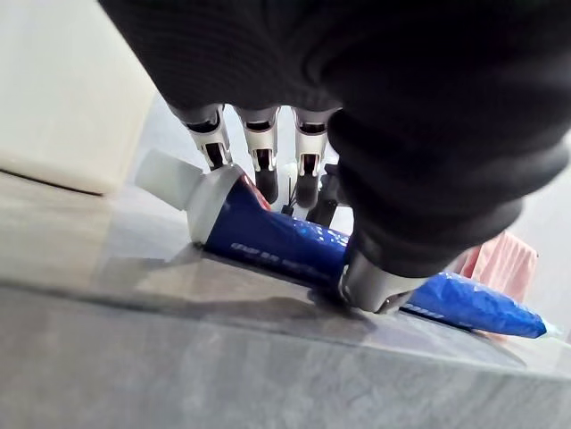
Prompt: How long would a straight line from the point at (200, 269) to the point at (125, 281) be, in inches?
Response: 1.2 inches.

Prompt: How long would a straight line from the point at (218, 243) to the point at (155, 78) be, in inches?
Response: 2.5 inches.

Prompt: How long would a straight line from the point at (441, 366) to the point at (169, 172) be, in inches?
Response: 5.1 inches.

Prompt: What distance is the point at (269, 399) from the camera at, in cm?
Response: 6.2 centimeters.

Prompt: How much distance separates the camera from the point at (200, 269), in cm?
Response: 8.4 centimeters.

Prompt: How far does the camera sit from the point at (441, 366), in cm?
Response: 8.0 centimeters.

